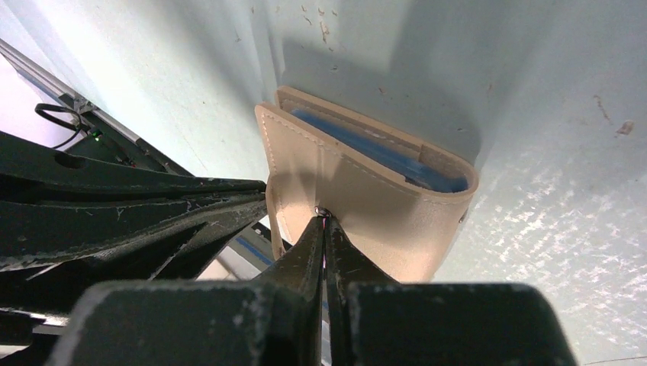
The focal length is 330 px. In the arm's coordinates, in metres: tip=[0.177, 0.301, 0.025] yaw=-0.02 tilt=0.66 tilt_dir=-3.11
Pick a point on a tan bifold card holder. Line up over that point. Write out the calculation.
Tan bifold card holder: at (398, 217)
Going straight down, the gripper lands at: (343, 201)
Gap right in the image: about 0.032 m
Gap up in the image: about 0.039 m (measured in the arm's xy plane; from this camera angle, the point appears below the landing spot)
Image right, in the arm's axes = (cos(yaw), sin(yaw)) = (cos(-0.02), sin(-0.02)) = (1.000, -0.020)
Image up, in the arm's axes = (-sin(yaw), cos(yaw)) = (0.020, 1.000)
Move = gap right * image right + gap up * image up = 0.032 * (1.000, -0.020) + 0.039 * (0.020, 1.000) = (0.033, 0.038) m
Target = tip + move = (0.177, 0.301) + (0.033, 0.038) = (0.210, 0.339) m
Length of the move = sqrt(0.033^2 + 0.038^2) = 0.050 m
Already lined up (within 0.02 m)? 0.050 >= 0.02, so no
